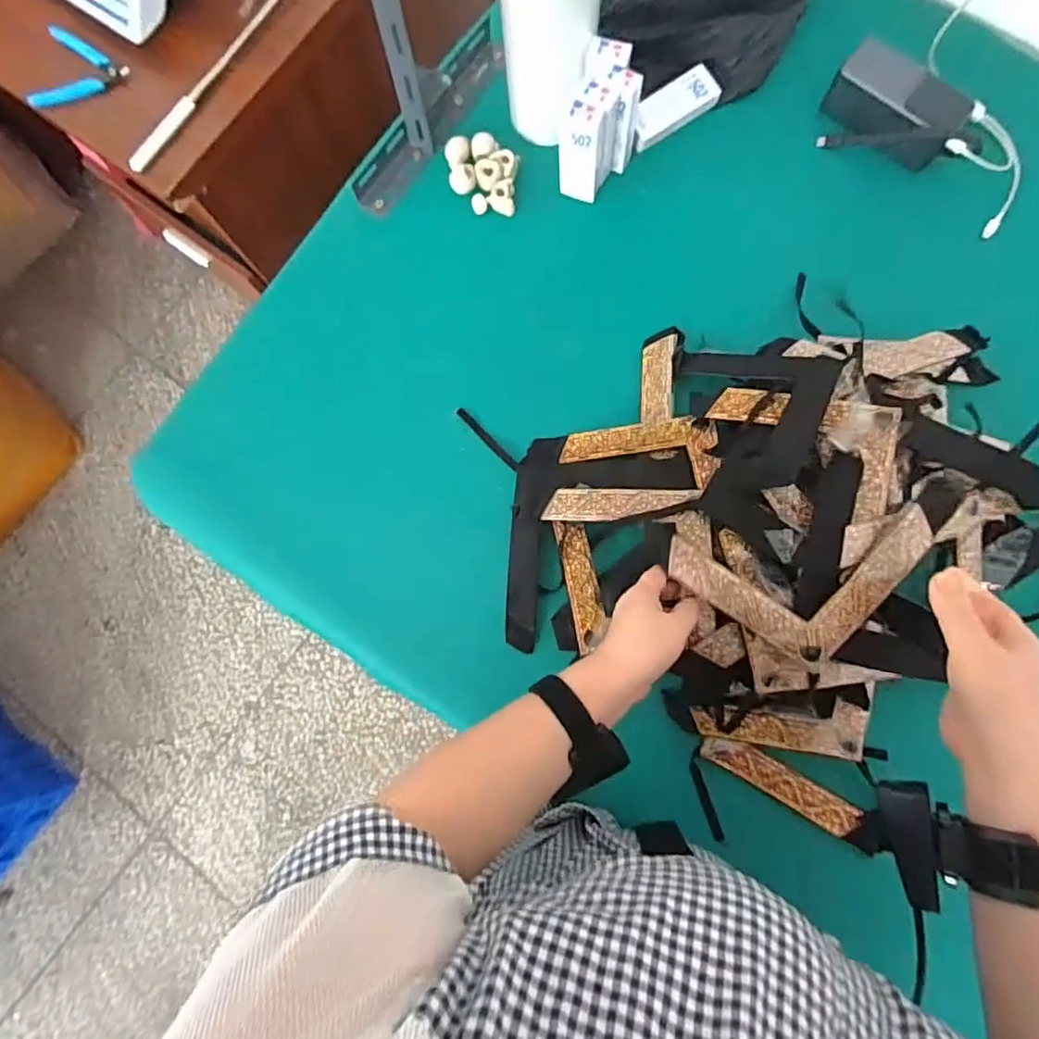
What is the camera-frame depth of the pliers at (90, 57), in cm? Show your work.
Edges: (26, 100), (127, 70)
True span across the line of sight ≈ 12.7 cm
Span in pixels = √((127 − 26)² + (100 − 70)²) = 105 px
Focal length ≈ 590 px
Depth = focal length × true span ÷ span in pixels = 590 × 12.7 ÷ 105 = 71.4 cm
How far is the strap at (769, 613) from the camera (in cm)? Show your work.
Edges: (668, 575), (933, 542)
True span across the line of sight ≈ 21.3 cm
Span in pixels = √((933 − 668)² + (575 − 542)²) = 267 px
Depth = focal length × true span ÷ span in pixels = 590 × 21.3 ÷ 267 = 47.1 cm
